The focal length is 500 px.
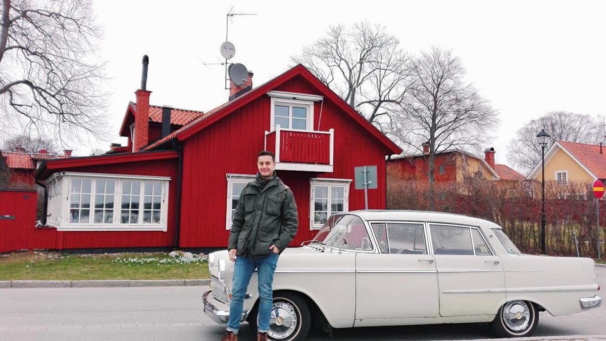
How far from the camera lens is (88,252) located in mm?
15578

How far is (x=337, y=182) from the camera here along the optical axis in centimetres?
1842

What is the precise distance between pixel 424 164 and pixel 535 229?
28.2 m

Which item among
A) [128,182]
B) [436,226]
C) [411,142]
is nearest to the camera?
[436,226]

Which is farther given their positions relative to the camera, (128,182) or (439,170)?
(439,170)

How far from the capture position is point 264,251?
5211 mm

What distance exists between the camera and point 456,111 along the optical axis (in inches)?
1590

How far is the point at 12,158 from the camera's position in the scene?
2148 inches

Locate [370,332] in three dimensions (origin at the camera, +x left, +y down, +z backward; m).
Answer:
(-0.91, 2.17, -6.75)

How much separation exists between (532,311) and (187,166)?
12.2 m

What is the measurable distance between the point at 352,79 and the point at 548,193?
25.9 m

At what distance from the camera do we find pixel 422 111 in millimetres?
41094

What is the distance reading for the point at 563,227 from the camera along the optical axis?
18.9m

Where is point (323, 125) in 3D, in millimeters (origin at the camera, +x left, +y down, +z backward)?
(-752, -1662, -18484)

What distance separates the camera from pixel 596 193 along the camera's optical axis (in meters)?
17.3

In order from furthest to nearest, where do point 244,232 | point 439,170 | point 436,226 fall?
1. point 439,170
2. point 436,226
3. point 244,232

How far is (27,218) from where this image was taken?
15094 millimetres

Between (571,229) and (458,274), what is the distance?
14729 millimetres

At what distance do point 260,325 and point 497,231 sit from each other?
11.5 ft

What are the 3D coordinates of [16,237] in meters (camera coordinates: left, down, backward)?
(8.48, 1.98, -14.88)

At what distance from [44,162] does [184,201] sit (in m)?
4.26

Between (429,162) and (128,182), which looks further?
(429,162)

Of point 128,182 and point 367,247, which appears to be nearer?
point 367,247
